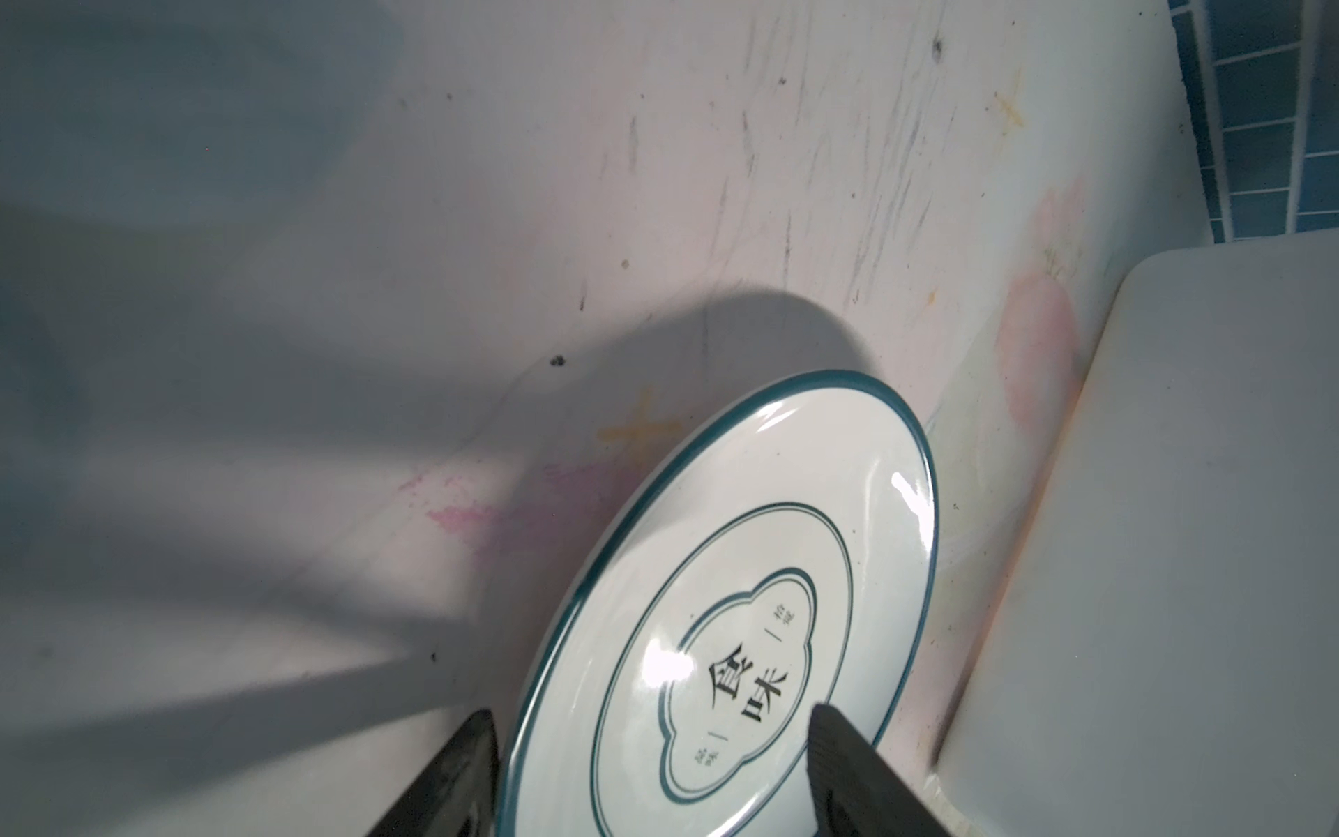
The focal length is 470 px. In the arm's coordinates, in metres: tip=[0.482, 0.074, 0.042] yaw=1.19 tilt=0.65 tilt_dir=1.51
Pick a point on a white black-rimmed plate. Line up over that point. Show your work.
White black-rimmed plate: pixel (724, 579)
Going straight down, the gripper lands at: (593, 669)
Offset right in the picture ≈ 0.045 m
Offset up in the picture ≈ 0.005 m
Picture right, in the arm's axes = (cos(yaw), sin(yaw)) = (cos(1.19), sin(1.19)) = (0.372, 0.928)
Picture up, in the arm's axes = (-sin(yaw), cos(yaw)) = (-0.928, 0.372)
Move = offset right × picture right + offset up × picture up = 0.045 × (0.372, 0.928) + 0.005 × (-0.928, 0.372) = (0.012, 0.044) m
New position = tip + move = (0.482, 0.074) + (0.012, 0.044) = (0.494, 0.118) m
Length of the move = √(0.012² + 0.044²) = 0.046 m
Lined up before the move (within 0.02 m)? 0.046 ≥ 0.02, so no
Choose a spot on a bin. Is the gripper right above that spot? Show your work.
Bin: pixel (1160, 543)
Going straight down, the gripper lands at: (593, 669)
Offset right in the picture ≈ 0.327 m
Offset up in the picture ≈ -0.039 m, after correcting for the viewing angle (in raw pixels, the point is above the landing spot)
Picture right, in the arm's axes = (cos(yaw), sin(yaw)) = (cos(1.19), sin(1.19)) = (0.372, 0.928)
Picture up, in the arm's axes = (-sin(yaw), cos(yaw)) = (-0.928, 0.372)
Move = offset right × picture right + offset up × picture up = 0.327 × (0.372, 0.928) + (-0.039) × (-0.928, 0.372) = (0.158, 0.289) m
New position = tip + move = (0.482, 0.074) + (0.158, 0.289) = (0.640, 0.363) m
Length of the move = √(0.158² + 0.289²) = 0.329 m
Lined up (within 0.02 m)? 0.329 ≥ 0.02, so no
